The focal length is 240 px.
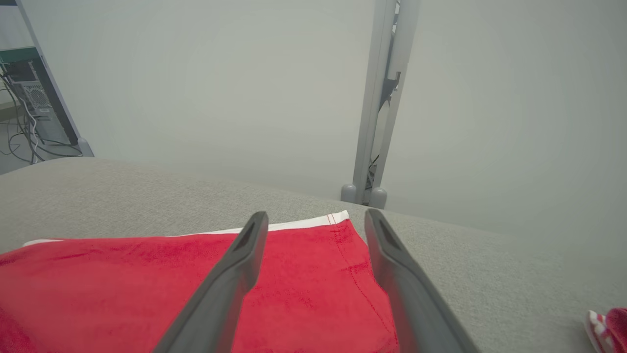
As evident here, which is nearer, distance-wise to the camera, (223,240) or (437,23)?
(223,240)

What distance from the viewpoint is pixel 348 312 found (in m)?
0.18

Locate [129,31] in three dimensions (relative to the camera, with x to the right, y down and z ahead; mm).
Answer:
(-457, -411, 581)

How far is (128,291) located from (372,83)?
1.677ft

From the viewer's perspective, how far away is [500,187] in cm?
52.3

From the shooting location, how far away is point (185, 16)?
1.724 ft

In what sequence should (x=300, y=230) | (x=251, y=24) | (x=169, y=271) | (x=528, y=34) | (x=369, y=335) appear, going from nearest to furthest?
(x=369, y=335)
(x=169, y=271)
(x=300, y=230)
(x=528, y=34)
(x=251, y=24)

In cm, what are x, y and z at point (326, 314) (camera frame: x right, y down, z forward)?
(1.0, 8.9, 18.1)

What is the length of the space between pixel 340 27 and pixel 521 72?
0.34m

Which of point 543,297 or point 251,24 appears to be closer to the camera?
point 543,297

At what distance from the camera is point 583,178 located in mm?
459

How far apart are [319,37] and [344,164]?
0.914 ft

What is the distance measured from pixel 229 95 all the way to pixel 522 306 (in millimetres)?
652

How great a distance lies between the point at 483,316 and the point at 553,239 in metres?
0.56

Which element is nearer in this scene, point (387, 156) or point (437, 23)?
point (437, 23)

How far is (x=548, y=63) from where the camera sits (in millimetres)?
389

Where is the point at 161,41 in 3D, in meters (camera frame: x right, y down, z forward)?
(-0.367, -0.376, 0.572)

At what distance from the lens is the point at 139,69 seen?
2.070ft

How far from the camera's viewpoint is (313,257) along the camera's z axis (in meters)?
0.23

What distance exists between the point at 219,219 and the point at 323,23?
0.43 m

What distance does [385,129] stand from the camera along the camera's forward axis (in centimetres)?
54.0

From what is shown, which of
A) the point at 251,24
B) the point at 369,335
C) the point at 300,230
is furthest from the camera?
the point at 251,24

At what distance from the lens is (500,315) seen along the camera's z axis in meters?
0.18
